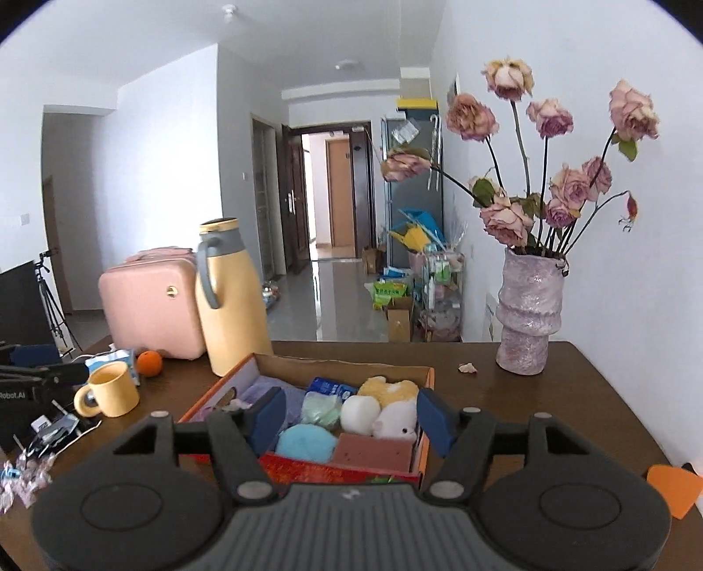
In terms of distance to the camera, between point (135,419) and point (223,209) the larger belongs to point (223,209).
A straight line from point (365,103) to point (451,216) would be 276 centimeters long.
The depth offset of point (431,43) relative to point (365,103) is -178 centimeters.
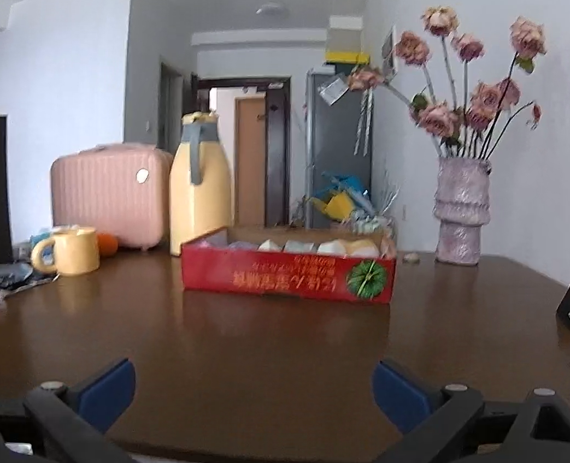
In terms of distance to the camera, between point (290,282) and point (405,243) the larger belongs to point (405,243).
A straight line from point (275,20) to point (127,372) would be 481 centimeters long.
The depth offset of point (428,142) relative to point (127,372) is 168 centimeters.
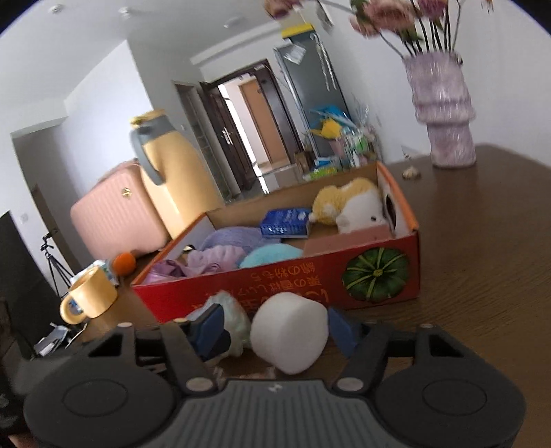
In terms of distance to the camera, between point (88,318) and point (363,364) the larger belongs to point (88,318).
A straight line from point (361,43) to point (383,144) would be 79 centimeters long.
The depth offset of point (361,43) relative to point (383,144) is -55 centimeters.
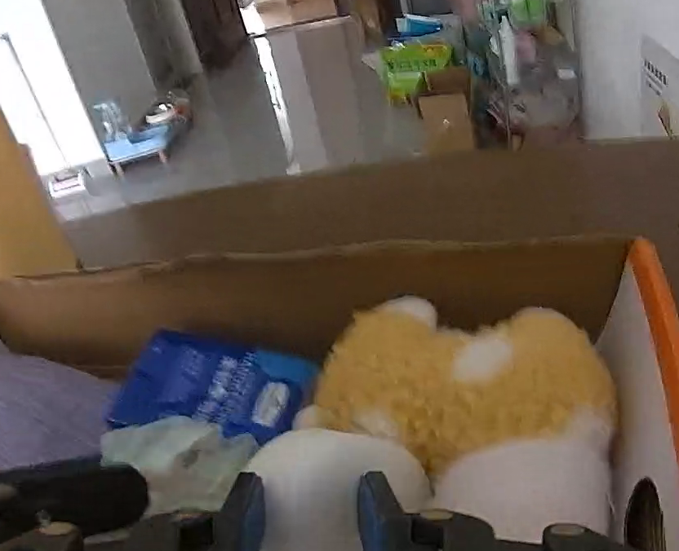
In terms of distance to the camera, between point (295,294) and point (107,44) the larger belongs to point (107,44).
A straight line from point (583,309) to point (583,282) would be 1 centimeter long.
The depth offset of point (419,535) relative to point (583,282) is -10 centimeters.
